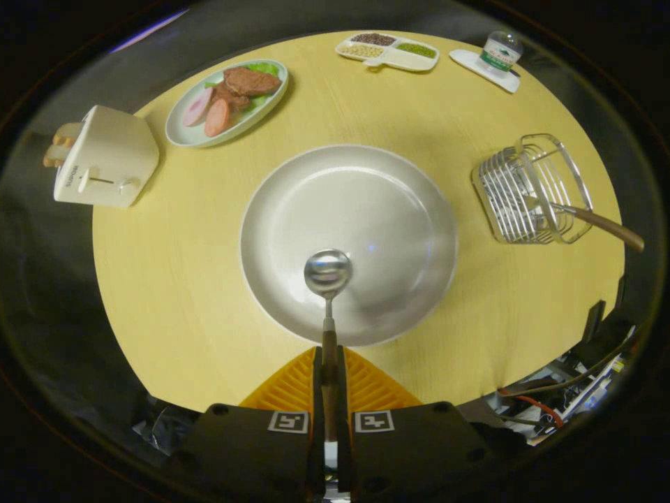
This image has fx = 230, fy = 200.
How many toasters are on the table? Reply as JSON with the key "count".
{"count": 1}
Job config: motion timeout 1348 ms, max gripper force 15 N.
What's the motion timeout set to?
1348 ms
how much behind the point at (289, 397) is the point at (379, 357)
0.131 m
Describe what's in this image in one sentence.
A gripper holds a metal spoon with a brown handle over a large light-colored plate on a yellow table, with a toaster, a plate of food, a divided tray, a bottle and a wire basket around it.
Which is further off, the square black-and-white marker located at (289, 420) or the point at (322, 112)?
The point at (322, 112)
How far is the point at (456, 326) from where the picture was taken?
0.204 m
